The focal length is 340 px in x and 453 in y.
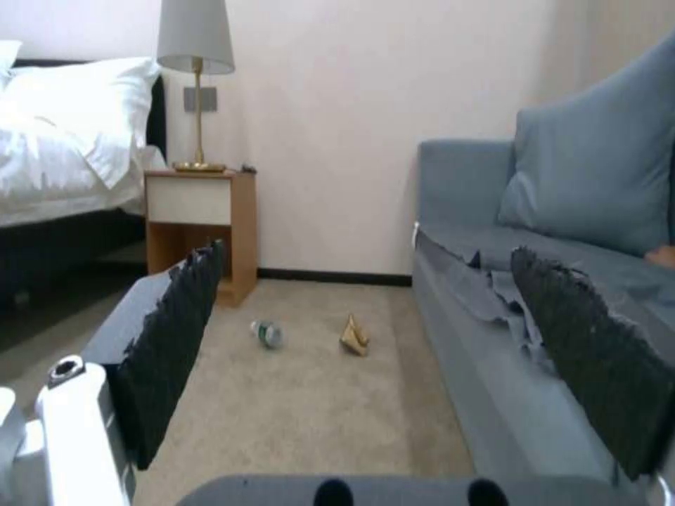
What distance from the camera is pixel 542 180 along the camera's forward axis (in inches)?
51.62

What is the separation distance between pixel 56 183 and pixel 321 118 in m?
1.133

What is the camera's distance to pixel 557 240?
3.791 ft

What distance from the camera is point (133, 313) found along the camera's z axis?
3.16 inches

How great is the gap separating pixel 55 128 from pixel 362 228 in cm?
130.1

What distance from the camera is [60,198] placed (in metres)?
1.085

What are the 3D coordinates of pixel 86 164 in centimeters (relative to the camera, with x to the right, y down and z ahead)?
(-88.5, -23.6, 118.8)

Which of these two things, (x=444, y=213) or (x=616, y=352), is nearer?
(x=616, y=352)

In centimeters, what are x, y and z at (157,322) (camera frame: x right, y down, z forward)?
(-4.1, 1.2, 7.8)

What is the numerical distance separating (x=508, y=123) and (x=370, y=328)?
1.068 metres

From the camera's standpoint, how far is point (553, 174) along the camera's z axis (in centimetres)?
126.7

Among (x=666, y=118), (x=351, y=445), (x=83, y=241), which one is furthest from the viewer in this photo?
(x=83, y=241)

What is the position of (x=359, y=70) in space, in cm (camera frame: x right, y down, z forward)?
(10.9, -70.1, 173.1)

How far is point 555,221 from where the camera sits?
48.38 inches

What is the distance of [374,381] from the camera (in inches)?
41.38

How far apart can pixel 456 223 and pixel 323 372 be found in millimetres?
883

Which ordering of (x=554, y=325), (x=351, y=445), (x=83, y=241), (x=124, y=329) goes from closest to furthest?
(x=124, y=329)
(x=554, y=325)
(x=351, y=445)
(x=83, y=241)

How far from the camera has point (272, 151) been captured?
1.818m

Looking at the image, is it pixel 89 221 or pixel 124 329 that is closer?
pixel 124 329

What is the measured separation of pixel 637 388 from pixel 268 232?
184.5 cm

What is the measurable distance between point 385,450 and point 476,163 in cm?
116.5

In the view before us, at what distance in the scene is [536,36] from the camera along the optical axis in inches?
64.46

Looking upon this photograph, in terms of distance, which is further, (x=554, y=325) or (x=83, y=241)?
(x=83, y=241)
